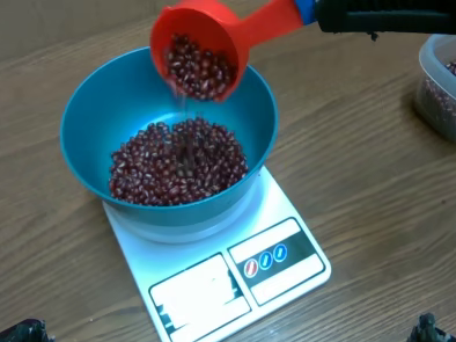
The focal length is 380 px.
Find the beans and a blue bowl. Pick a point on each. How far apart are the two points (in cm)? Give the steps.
Beans: at (174, 162), depth ≈ 32.6 cm
Blue bowl: at (93, 117), depth ≈ 32.1 cm
Offset in the image plane ≈ 7.9 cm
Depth offset = 32.6 − 32.1 = 0.5 cm
Straight-line distance = √(offset in the image plane² + depth offset²) = √(7.9² + 0.5²) = 7.9 cm
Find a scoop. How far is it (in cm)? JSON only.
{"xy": [197, 52], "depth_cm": 24.6}
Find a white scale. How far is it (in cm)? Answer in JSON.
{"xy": [242, 273], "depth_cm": 31.5}
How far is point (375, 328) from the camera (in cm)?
31.0
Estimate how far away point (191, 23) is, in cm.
23.3
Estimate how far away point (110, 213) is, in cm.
33.8
